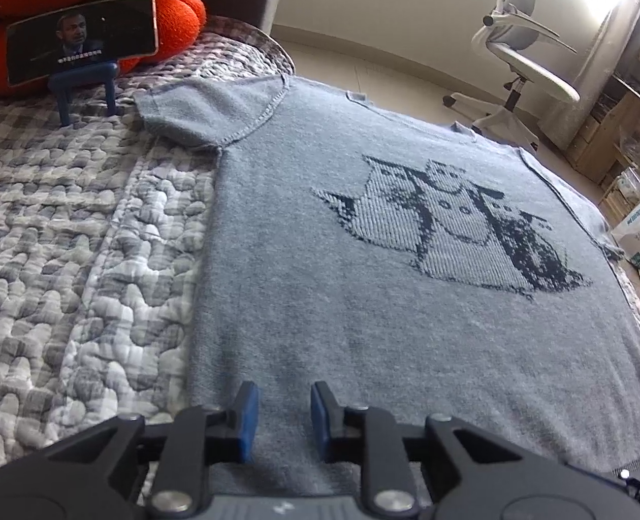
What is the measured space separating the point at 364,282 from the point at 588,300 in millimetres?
262

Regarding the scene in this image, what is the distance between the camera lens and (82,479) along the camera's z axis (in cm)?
5.2

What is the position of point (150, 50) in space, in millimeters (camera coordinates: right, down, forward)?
(-171, -229, 330)

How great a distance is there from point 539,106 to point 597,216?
2.178 m

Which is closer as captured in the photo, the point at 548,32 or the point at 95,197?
the point at 95,197

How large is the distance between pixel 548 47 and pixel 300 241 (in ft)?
8.106

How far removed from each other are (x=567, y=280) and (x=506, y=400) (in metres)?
0.185

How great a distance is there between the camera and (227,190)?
10.14 inches

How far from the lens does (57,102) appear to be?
328 millimetres

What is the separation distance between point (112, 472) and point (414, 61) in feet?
7.941

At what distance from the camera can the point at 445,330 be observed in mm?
237

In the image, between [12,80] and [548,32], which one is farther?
[548,32]

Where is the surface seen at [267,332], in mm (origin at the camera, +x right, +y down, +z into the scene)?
(-28, 39, 198)

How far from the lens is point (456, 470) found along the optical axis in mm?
65

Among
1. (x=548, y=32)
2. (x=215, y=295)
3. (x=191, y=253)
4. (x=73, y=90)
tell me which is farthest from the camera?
(x=548, y=32)

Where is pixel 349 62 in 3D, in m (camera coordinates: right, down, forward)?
(0.188, -1.115, 1.933)

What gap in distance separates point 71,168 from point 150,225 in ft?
0.410

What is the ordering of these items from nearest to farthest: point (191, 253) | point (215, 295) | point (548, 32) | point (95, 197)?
1. point (215, 295)
2. point (191, 253)
3. point (95, 197)
4. point (548, 32)

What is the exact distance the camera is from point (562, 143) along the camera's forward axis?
202.3 cm

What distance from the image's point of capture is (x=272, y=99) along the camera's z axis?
379 mm

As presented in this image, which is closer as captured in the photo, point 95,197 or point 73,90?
point 95,197

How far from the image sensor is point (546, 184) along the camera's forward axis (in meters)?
0.467

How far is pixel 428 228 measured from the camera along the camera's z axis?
30.5 centimetres
